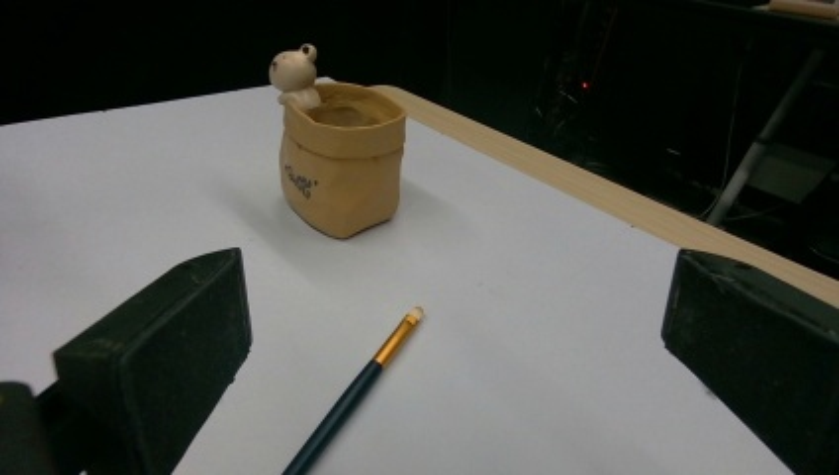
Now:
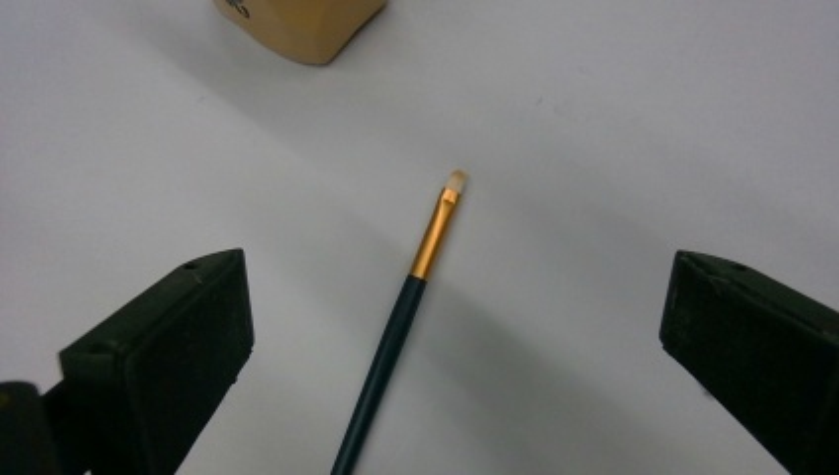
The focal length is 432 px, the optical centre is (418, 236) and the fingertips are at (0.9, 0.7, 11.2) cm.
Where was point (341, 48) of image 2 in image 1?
[357, 232]
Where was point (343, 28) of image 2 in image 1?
[363, 219]
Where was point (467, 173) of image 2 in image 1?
[425, 311]
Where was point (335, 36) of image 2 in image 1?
[357, 222]
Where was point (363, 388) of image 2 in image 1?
[320, 424]
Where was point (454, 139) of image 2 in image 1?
[419, 292]
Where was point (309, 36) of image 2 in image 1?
[343, 214]
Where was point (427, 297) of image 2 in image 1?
[383, 377]
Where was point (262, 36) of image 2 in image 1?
[308, 215]
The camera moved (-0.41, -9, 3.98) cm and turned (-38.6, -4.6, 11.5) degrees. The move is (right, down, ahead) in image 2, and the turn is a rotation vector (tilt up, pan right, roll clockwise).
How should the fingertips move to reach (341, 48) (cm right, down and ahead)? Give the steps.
In image 1: (357, 232)
Lens distortion: small
With the camera's turn undone = (357, 232) rotated by (38.6, 4.6, -11.5) degrees = (347, -97)
Disparity in y = -97 - 48 = -145 px
Pixels from centre = -97 - 236 = -333 px
Depth = (focal length * move down - pixels from centre * move ahead) / disparity = (432 * (-9) - (-333) * 3.98) / (-145) = (-3888 - (-1325.34)) / (-145) = -2562.66 / (-145) = 17.7 cm
Right of the camera = (x - centre x) * depth / focal length = (341 - 418) * 17.7 / 432 = -3.2 cm
Down from the camera = (y - centre y) * depth / focal length = (48 - 236) * 17.7 / 432 = -7.7 cm
From the fingertips = (right, down, depth) - fingertips = (-3.2, -7.7, 17.7) - (0.9, 0.7, 11.2) = (-4.1, -8.4, 6.5) cm
Is that point where the fingertips would close? no
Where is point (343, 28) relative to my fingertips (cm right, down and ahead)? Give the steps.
In image 1: (363, 219)
Lens distortion: small
With the camera's turn undone = (363, 219) rotated by (38.6, 4.6, -11.5) degrees = (349, -120)
Disparity in y = -120 - 28 = -148 px
Pixels from centre = -120 - 236 = -356 px
Depth = (focal length * move down - pixels from centre * move ahead) / disparity = (432 * (-9) - (-356) * 3.98) / (-148) = (-3888 - (-1416.88)) / (-148) = -2471.12 / (-148) = 16.7 cm
Right of the camera = (x - centre x) * depth / focal length = (343 - 418) * 16.7 / 432 = -2.9 cm
Down from the camera = (y - centre y) * depth / focal length = (28 - 236) * 16.7 / 432 = -8.0 cm
From the fingertips = (right, down, depth) - fingertips = (-2.9, -8.0, 16.7) - (0.9, 0.7, 11.2) = (-3.8, -8.7, 5.5) cm
Is that point where the fingertips would close? no
